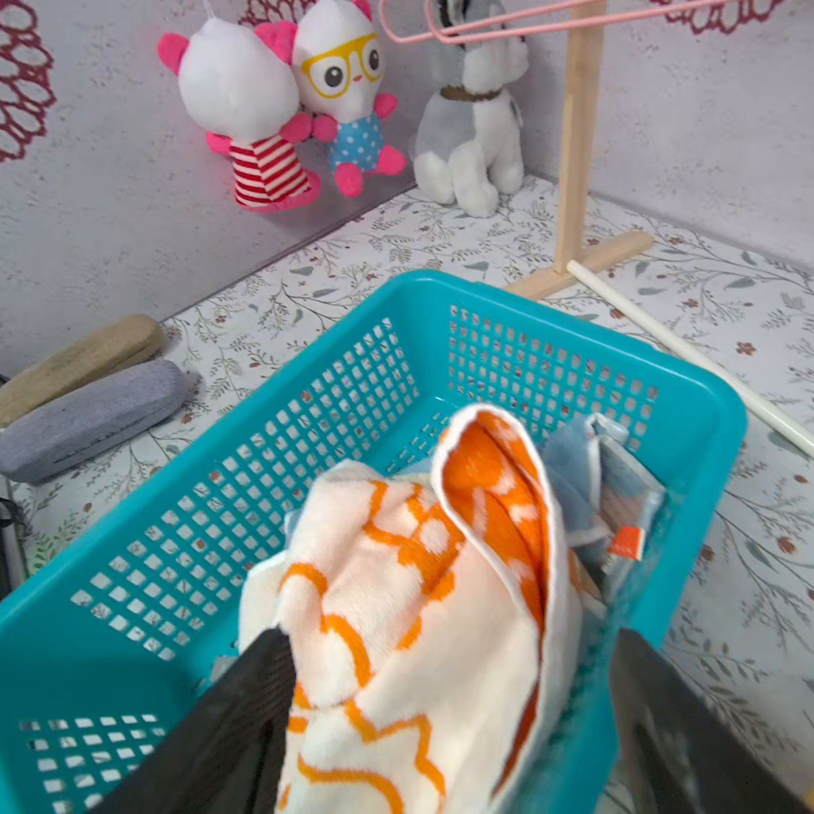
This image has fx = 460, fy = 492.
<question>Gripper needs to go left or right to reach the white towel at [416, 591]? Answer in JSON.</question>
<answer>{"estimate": "left"}</answer>
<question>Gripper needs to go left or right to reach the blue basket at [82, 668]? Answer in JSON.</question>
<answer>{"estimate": "left"}</answer>
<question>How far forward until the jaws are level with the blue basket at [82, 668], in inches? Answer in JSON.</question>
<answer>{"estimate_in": 3.8}</answer>
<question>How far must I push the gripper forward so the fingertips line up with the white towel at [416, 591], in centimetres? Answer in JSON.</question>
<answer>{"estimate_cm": 9.2}</answer>
